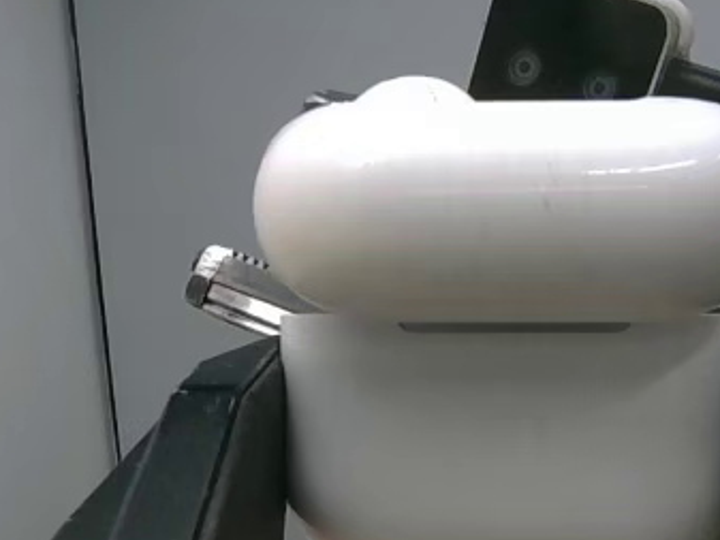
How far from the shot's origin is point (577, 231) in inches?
2.92

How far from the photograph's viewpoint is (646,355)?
0.084 meters

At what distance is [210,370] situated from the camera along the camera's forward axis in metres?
0.090

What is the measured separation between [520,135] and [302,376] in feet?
0.116

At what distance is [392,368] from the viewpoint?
0.088 meters

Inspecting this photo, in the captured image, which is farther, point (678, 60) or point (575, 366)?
point (678, 60)

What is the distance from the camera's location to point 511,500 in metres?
0.086

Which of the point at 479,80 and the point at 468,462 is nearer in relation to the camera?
the point at 468,462

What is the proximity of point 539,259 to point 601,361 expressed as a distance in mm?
16

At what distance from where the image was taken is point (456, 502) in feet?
0.286

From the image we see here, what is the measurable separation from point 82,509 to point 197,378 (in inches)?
0.87

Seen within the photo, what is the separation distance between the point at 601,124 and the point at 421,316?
0.082 feet

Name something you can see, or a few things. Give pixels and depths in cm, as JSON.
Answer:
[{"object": "white case", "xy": [513, 380], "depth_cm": 8.6}]

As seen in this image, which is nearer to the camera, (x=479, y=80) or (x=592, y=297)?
(x=592, y=297)

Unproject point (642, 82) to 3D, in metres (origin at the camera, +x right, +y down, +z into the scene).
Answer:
(0.063, -0.042, 0.182)

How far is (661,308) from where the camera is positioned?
0.078 meters

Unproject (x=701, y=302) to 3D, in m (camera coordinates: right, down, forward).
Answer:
(0.033, 0.003, 0.077)

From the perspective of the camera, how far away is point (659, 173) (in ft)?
0.240
